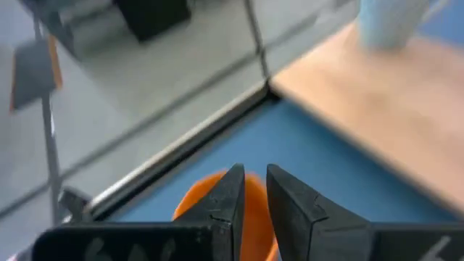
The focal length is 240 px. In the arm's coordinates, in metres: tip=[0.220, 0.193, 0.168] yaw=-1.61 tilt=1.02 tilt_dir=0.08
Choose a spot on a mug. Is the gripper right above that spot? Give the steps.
Mug: pixel (390, 18)
Spot straight below the gripper: (276, 242)
Error right in the picture ≈ 0.170 m
Error up in the picture ≈ 0.233 m
Picture right, in the arm's axes = (cos(yaw), sin(yaw)) = (cos(-1.61), sin(-1.61)) = (-0.039, -0.999)
Picture up, in the arm's axes = (-sin(yaw), cos(yaw)) = (0.999, -0.039)
Move = error right × picture right + error up × picture up = 0.170 × (-0.039, -0.999) + 0.233 × (0.999, -0.039) = (0.226, -0.179) m
Target = tip + move = (0.220, 0.193) + (0.226, -0.179) = (0.446, 0.014) m
Length of the move = √(0.226² + (-0.179)²) = 0.288 m
Lined up (within 0.02 m)? 0.288 ≥ 0.02, so no
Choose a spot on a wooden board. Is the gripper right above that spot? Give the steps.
Wooden board: pixel (386, 96)
Spot straight below the gripper: (276, 242)
Error right in the picture ≈ 0.148 m
Error up in the picture ≈ 0.152 m
Picture right, in the arm's axes = (cos(yaw), sin(yaw)) = (cos(-1.61), sin(-1.61)) = (-0.039, -0.999)
Picture up, in the arm's axes = (-sin(yaw), cos(yaw)) = (0.999, -0.039)
Move = error right × picture right + error up × picture up = 0.148 × (-0.039, -0.999) + 0.152 × (0.999, -0.039) = (0.146, -0.154) m
Target = tip + move = (0.220, 0.193) + (0.146, -0.154) = (0.366, 0.039) m
Length of the move = √(0.146² + (-0.154)²) = 0.212 m
Lined up (within 0.02 m)? 0.212 ≥ 0.02, so no
